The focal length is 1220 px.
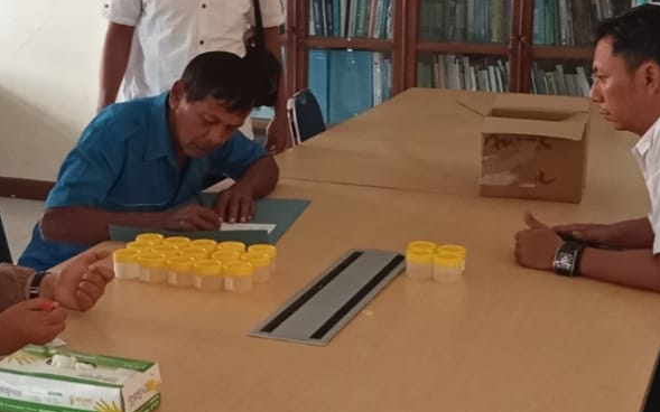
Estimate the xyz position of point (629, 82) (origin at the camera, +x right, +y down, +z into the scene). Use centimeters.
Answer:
(55, -23, 225)

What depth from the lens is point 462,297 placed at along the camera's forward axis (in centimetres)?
213

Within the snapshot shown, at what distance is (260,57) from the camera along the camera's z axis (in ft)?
10.1

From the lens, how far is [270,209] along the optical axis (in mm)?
2711

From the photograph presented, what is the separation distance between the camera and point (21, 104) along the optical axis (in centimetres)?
564

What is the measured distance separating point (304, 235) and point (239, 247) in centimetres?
34

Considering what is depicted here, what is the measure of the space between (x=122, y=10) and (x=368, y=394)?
2.12 meters

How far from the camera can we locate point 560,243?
2.28m

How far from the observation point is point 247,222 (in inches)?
102

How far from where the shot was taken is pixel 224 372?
5.68 feet

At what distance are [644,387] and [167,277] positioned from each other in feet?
2.84

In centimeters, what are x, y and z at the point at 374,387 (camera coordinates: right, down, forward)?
(6, 25, 169)

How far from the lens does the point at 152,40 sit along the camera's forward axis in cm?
353

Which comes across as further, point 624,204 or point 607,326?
point 624,204

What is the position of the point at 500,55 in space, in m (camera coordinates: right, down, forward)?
(0.75, -0.66, 5.37)

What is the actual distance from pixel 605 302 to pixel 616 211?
730 mm

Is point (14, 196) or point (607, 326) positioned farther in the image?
point (14, 196)

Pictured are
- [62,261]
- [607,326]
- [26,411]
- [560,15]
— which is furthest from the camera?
[560,15]

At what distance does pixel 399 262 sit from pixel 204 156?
0.62 m

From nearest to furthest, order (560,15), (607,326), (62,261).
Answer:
(607,326) → (62,261) → (560,15)

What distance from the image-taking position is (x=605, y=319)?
6.62ft

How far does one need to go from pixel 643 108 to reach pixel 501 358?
2.23ft

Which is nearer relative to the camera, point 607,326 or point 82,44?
point 607,326
